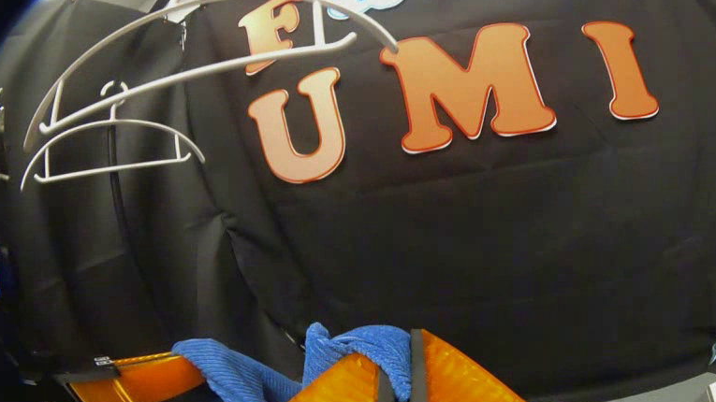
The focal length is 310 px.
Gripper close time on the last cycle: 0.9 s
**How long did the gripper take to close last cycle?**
0.9 s

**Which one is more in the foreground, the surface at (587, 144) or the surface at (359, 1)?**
surface at (587, 144)

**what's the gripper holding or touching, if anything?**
Blue ribbed cloth

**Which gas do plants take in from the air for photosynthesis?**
Carbon dioxide

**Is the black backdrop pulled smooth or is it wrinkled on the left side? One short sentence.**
It's wrinkled, with loose folds on the left side.

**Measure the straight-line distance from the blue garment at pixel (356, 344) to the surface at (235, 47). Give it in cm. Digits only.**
102.8

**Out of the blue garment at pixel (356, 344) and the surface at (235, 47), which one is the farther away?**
surface at (235, 47)

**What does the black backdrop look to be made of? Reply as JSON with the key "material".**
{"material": "fabric"}

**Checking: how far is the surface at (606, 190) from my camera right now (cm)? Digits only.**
52.2

